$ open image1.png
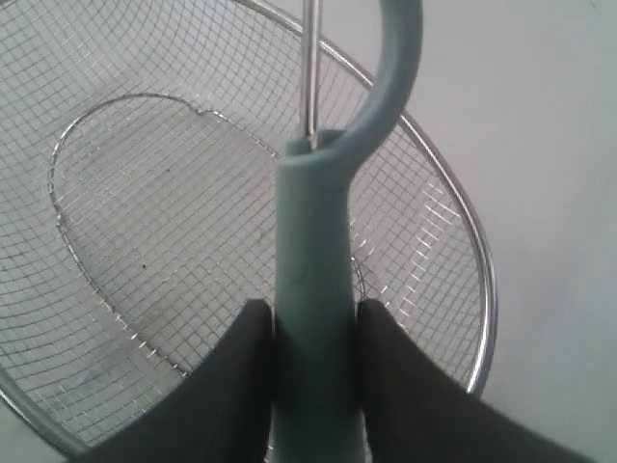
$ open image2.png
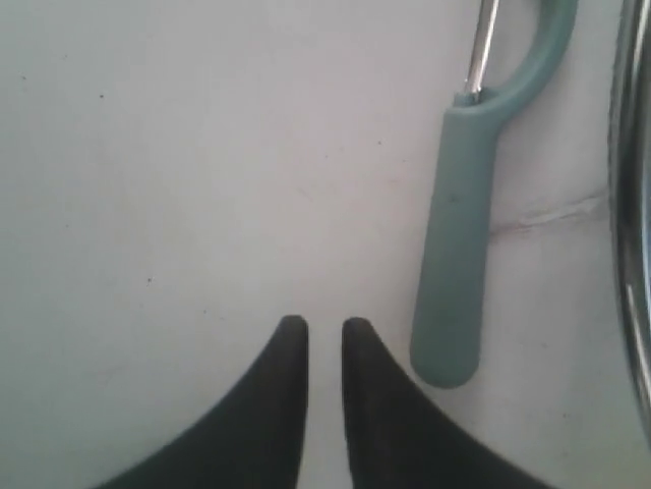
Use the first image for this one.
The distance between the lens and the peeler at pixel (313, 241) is 10.3cm.
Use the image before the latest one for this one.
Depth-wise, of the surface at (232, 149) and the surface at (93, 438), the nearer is the surface at (93, 438).
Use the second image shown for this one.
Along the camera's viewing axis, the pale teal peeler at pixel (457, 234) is 16.3cm out.
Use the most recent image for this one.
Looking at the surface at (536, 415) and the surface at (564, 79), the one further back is the surface at (564, 79).
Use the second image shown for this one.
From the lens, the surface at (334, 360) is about 19.4cm away.
